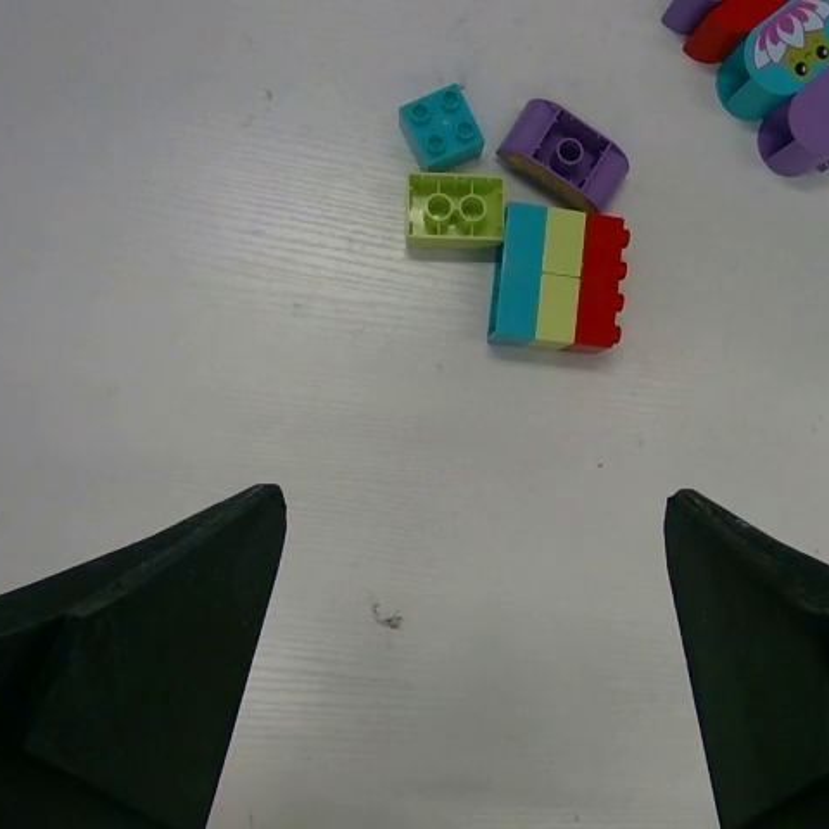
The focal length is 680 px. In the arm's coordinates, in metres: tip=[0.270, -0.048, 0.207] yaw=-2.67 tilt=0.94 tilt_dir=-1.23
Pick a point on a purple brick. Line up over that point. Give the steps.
Purple brick: pixel (548, 145)
Spot straight below the gripper: (419, 476)
Error right in the image ≈ 0.061 m
Error up in the image ≈ 0.163 m
Image right, in the arm's axes = (cos(yaw), sin(yaw)) = (cos(-2.67), sin(-2.67)) = (-0.891, -0.454)
Image up, in the arm's axes = (-sin(yaw), cos(yaw)) = (0.454, -0.891)
Move = error right × image right + error up × image up = 0.061 × (-0.891, -0.454) + 0.163 × (0.454, -0.891) = (0.020, -0.173) m
Goal = tip + move = (0.270, -0.048) + (0.020, -0.173) = (0.290, -0.221) m
Length of the move = √(0.020² + (-0.173)²) = 0.174 m
Lined up to begin with (within 0.02 m)? 0.174 ≥ 0.02, so no
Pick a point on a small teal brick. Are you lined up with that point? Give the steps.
Small teal brick: pixel (441, 130)
Spot straight below the gripper: (419, 476)
Error right in the image ≈ 0.007 m
Error up in the image ≈ 0.166 m
Image right, in the arm's axes = (cos(yaw), sin(yaw)) = (cos(-2.67), sin(-2.67)) = (-0.891, -0.454)
Image up, in the arm's axes = (-sin(yaw), cos(yaw)) = (0.454, -0.891)
Move = error right × image right + error up × image up = 0.007 × (-0.891, -0.454) + 0.166 × (0.454, -0.891) = (0.069, -0.151) m
Goal = tip + move = (0.270, -0.048) + (0.069, -0.151) = (0.339, -0.199) m
Length of the move = √(0.069² + (-0.151)²) = 0.166 m
Lined up (within 0.02 m)? 0.166 ≥ 0.02, so no
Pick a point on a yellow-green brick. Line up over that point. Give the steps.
Yellow-green brick: pixel (563, 249)
Spot straight below the gripper: (419, 476)
Error right in the image ≈ 0.065 m
Error up in the image ≈ 0.107 m
Image right, in the arm's axes = (cos(yaw), sin(yaw)) = (cos(-2.67), sin(-2.67)) = (-0.891, -0.454)
Image up, in the arm's axes = (-sin(yaw), cos(yaw)) = (0.454, -0.891)
Move = error right × image right + error up × image up = 0.065 × (-0.891, -0.454) + 0.107 × (0.454, -0.891) = (-0.009, -0.125) m
Goal = tip + move = (0.270, -0.048) + (-0.009, -0.125) = (0.261, -0.173) m
Length of the move = √((-0.009)² + (-0.125)²) = 0.125 m
Lined up to begin with (within 0.02 m)? 0.125 ≥ 0.02, so no
